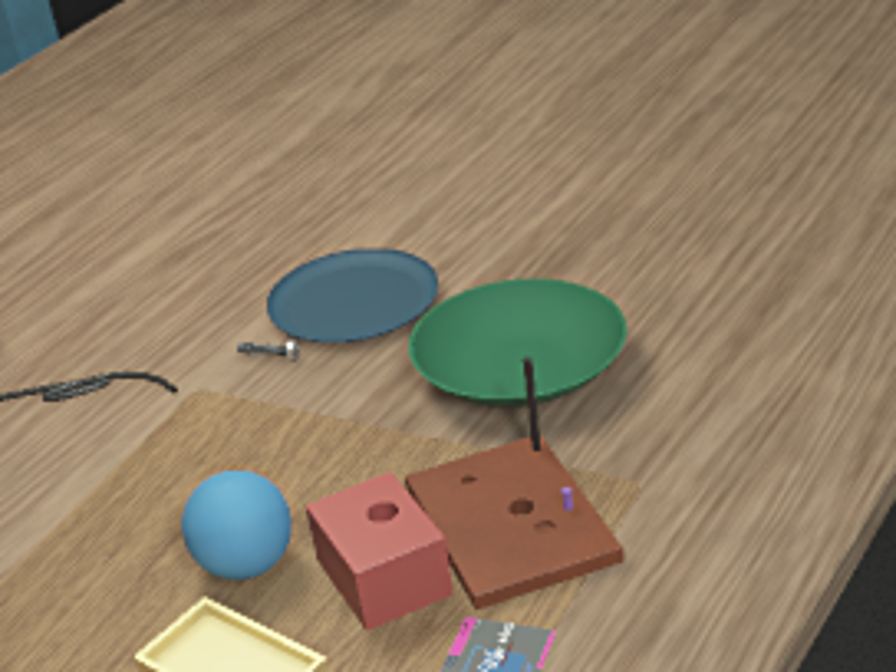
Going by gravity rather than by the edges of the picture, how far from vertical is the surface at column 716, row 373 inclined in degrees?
90 degrees
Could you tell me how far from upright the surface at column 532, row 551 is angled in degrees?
89 degrees
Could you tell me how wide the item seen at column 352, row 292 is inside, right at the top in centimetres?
13.1 centimetres
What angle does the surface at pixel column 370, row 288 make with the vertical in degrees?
90 degrees
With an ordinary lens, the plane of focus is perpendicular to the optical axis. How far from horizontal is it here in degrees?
58 degrees
